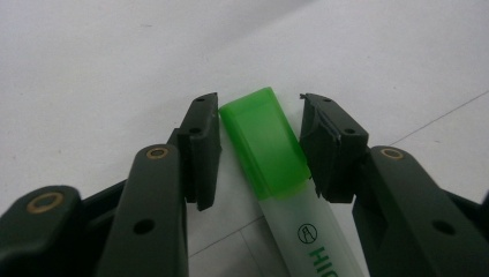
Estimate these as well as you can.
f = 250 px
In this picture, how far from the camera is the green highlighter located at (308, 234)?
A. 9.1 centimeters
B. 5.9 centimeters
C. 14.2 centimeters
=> A. 9.1 centimeters
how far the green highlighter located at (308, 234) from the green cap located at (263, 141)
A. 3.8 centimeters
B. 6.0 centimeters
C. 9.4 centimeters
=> A. 3.8 centimeters
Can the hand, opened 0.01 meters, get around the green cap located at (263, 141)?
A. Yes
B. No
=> B. No
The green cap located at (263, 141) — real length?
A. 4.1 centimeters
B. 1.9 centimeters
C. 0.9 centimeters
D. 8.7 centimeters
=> A. 4.1 centimeters
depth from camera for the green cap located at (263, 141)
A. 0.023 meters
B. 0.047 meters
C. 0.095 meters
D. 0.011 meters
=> C. 0.095 meters
